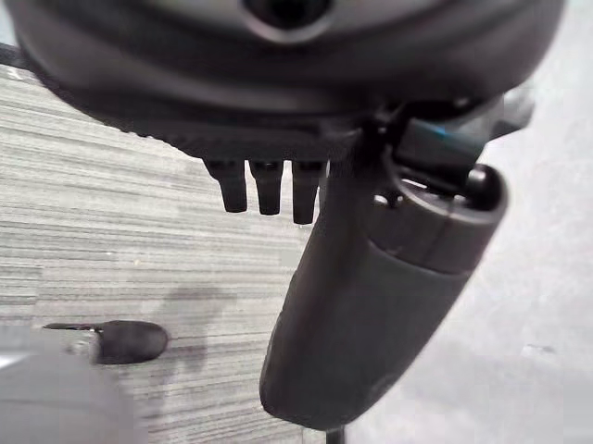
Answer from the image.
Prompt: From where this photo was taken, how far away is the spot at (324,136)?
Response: 53mm.

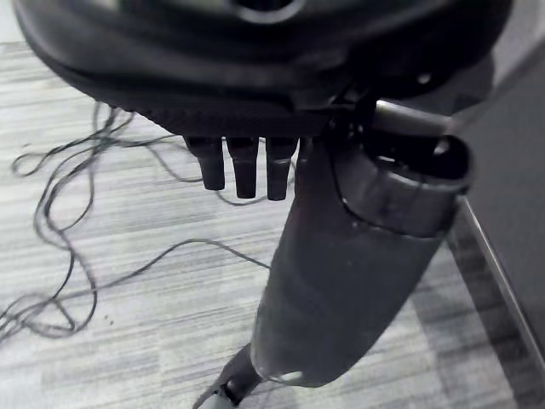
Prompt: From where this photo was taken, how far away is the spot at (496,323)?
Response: 590mm.

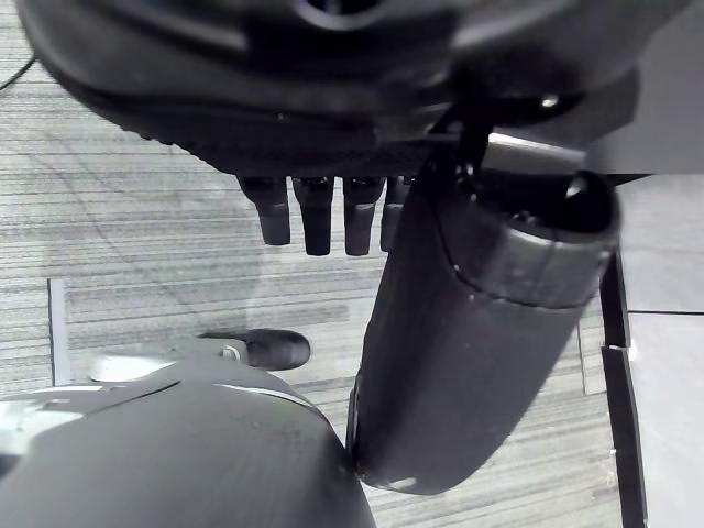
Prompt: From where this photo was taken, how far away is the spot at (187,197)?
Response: 560mm.

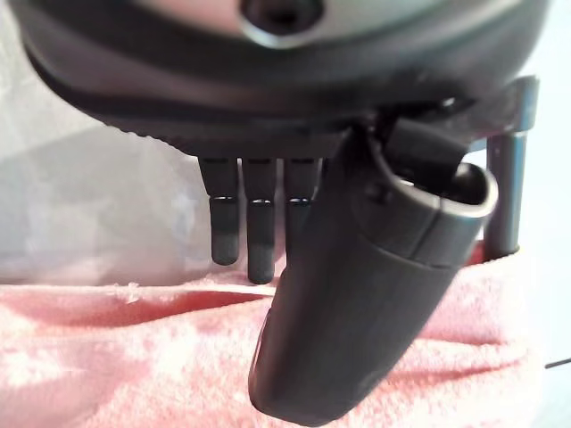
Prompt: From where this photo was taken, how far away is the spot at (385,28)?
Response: 37mm.

